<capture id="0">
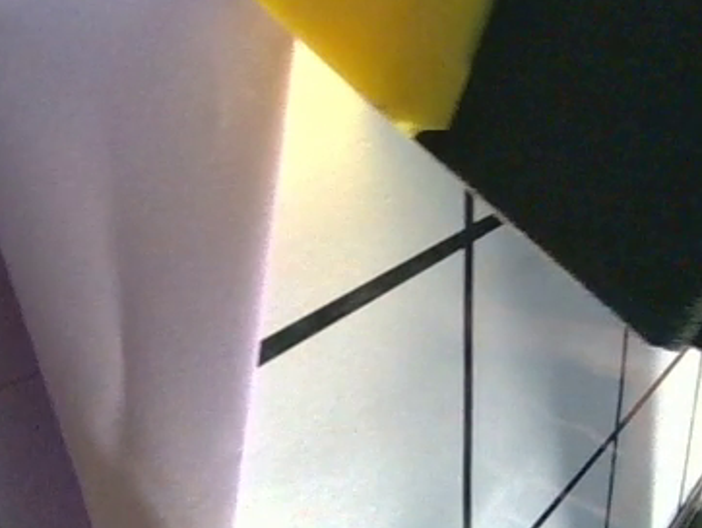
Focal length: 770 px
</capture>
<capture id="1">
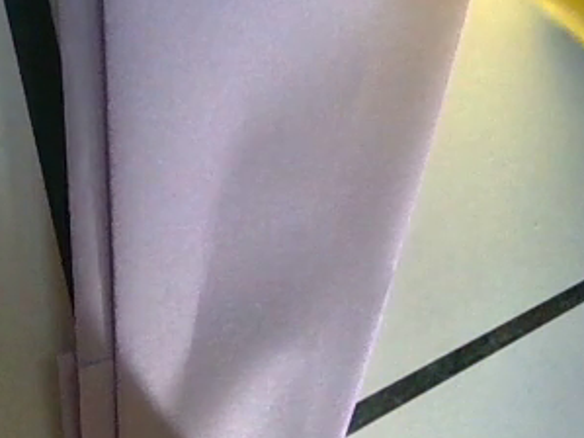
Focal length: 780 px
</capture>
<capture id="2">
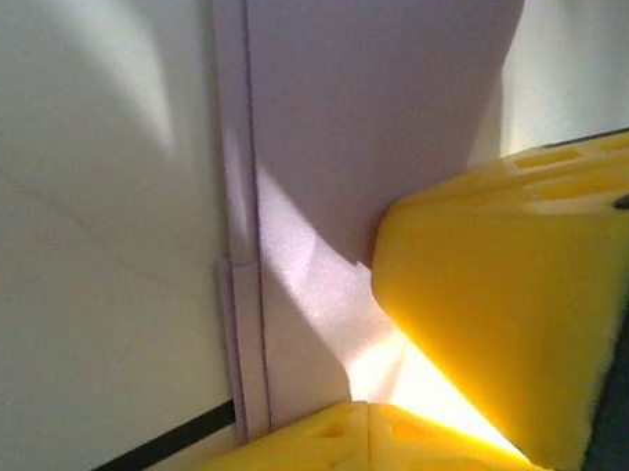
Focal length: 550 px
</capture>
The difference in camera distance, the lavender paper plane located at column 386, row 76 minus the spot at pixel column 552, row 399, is 2.0 centimetres.
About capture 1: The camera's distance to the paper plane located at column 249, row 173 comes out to 8.1 centimetres.
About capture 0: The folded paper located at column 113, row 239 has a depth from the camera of 8.5 centimetres.
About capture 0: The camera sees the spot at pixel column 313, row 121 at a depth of 11.6 centimetres.
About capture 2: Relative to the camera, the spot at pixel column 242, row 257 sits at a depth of 7.6 centimetres.
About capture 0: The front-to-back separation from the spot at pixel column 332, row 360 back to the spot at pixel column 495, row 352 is 5.0 centimetres.
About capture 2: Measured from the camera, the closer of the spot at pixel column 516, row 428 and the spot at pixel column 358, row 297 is the spot at pixel column 516, row 428.
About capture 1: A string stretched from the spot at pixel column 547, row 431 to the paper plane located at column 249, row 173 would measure 8.2 centimetres.
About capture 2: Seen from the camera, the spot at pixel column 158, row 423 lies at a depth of 7.5 centimetres.
